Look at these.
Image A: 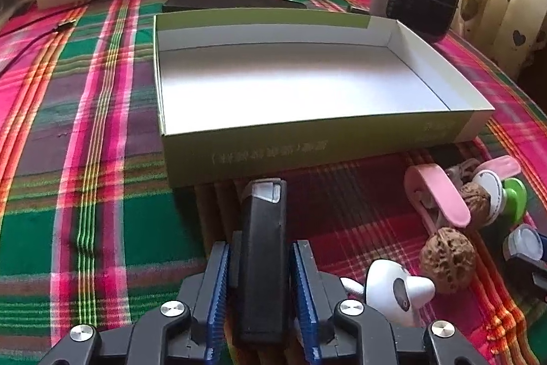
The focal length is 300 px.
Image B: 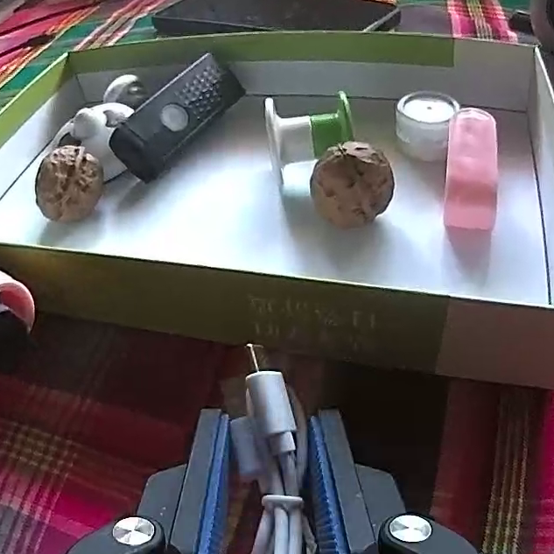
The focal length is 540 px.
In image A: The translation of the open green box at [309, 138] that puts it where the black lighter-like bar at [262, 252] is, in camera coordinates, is 2.3 cm left, 4.4 cm down and 4.3 cm back.
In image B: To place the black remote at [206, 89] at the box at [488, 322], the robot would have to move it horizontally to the right in the image.
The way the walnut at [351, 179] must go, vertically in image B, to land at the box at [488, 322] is down.
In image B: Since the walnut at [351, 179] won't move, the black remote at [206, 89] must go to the right in the image to meet it.
